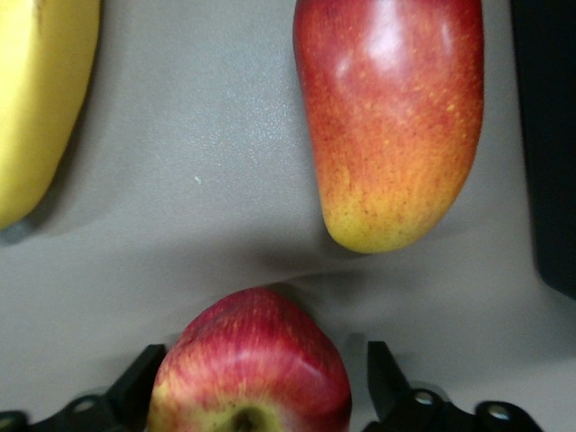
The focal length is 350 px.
The depth at the apple seen at (249, 364) is 10.5 cm.
With respect to the gripper tips, the lateral displacement of the apple seen at (249, 364) is 0.2 cm to the left.
